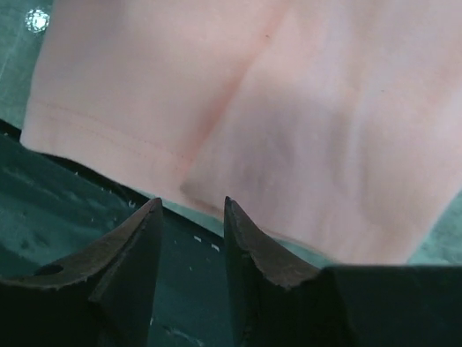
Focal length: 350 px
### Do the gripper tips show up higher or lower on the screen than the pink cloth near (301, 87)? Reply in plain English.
The gripper tips are lower in the photo.

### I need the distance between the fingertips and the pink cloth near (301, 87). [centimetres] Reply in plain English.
The pink cloth sits 7.6 cm from the gripper's fingertips.

